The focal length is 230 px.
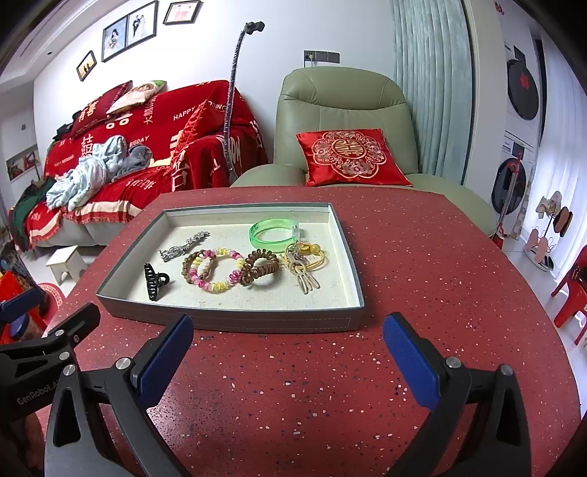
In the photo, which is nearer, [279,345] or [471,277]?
[279,345]

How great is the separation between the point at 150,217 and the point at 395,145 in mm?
1131

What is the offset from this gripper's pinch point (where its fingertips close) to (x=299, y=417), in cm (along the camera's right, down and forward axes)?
(0.8, 9.1, 0.8)

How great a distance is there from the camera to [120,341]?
18.3 cm

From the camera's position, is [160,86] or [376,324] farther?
[160,86]

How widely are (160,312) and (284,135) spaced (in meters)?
1.077

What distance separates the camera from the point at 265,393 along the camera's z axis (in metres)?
0.156

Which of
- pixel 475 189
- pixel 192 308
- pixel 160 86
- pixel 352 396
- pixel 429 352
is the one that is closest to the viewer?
pixel 429 352

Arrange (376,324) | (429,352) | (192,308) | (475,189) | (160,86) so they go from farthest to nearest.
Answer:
(160,86) → (475,189) → (376,324) → (192,308) → (429,352)

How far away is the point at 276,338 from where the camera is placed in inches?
7.86

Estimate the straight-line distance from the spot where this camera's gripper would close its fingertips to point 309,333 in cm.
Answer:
8.7

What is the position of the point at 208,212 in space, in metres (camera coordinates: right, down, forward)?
(-0.132, -0.064, 0.359)

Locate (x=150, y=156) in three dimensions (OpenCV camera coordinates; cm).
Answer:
(-92.0, -63.6, 122.2)

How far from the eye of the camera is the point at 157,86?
3.864ft

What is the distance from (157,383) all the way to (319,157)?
34.86 inches

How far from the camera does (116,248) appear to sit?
1.083ft

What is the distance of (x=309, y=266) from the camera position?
0.874 ft

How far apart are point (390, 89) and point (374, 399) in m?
1.395

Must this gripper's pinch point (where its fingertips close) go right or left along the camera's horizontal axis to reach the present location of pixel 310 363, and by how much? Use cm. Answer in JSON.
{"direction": "right", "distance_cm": 1.9}

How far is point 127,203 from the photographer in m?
0.866

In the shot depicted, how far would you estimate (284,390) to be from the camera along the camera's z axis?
158 millimetres

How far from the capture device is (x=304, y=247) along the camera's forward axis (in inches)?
11.53

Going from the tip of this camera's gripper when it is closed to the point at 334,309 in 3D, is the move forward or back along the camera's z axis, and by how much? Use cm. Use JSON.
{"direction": "forward", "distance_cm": 5.1}

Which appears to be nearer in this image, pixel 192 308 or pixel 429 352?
pixel 429 352

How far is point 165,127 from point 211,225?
136.2 centimetres

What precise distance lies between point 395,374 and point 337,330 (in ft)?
0.231

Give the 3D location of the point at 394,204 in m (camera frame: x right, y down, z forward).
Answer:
(0.227, -0.098, 0.434)
